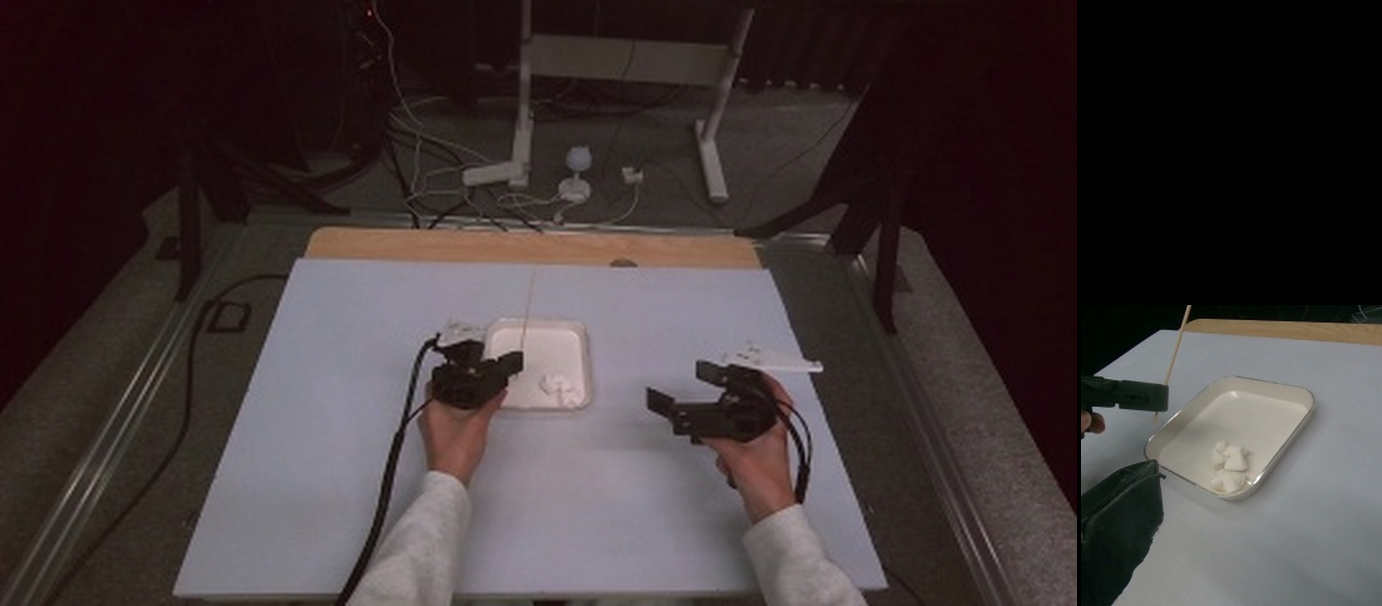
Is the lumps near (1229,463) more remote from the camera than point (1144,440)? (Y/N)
N

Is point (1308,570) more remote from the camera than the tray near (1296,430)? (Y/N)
N

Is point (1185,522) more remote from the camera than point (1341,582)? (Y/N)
Y

